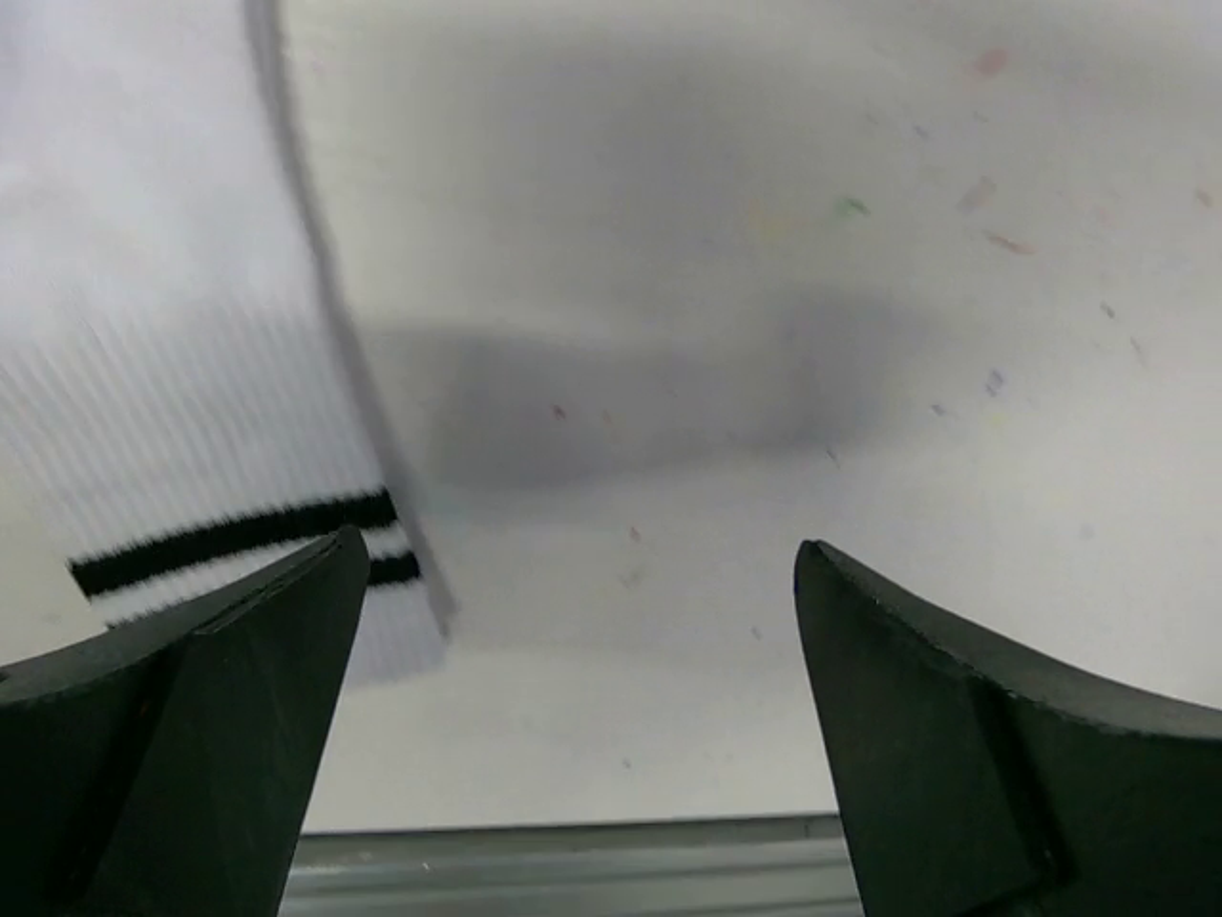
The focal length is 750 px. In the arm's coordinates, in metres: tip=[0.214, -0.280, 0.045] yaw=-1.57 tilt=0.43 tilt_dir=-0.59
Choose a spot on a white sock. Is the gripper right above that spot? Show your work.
White sock: pixel (184, 419)
Spot straight below the gripper: (547, 460)
Gap right in the image ≈ -0.078 m
Gap up in the image ≈ 0.019 m
Image right, in the arm's axes = (cos(yaw), sin(yaw)) = (cos(-1.57), sin(-1.57)) = (0.001, -1.000)
Image up, in the arm's axes = (-sin(yaw), cos(yaw)) = (1.000, 0.001)
Move = gap right * image right + gap up * image up = -0.078 * (0.001, -1.000) + 0.019 * (1.000, 0.001) = (0.019, 0.078) m
Goal = tip + move = (0.214, -0.280) + (0.019, 0.078) = (0.233, -0.202) m
Distance to move = sqrt(0.019^2 + 0.078^2) = 0.080 m
Lined up (within 0.02 m)? 0.080 >= 0.02, so no
